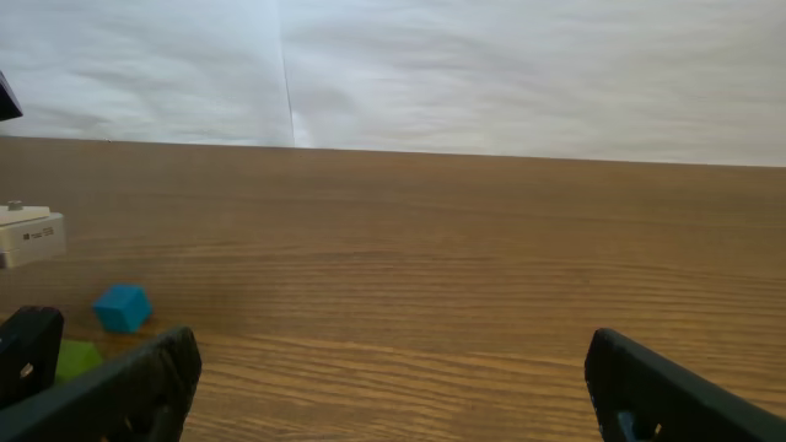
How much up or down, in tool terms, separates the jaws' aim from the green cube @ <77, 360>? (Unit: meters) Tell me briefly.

That's 0.135 m down, gripper frame.

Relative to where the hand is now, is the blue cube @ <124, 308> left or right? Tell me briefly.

Left.

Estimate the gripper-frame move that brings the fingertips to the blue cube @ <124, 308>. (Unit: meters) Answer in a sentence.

Go 0.215 m to the left, 0.135 m down and 0.171 m forward.

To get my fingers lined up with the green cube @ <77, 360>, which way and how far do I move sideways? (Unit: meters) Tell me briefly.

Probably 0.215 m to the left.

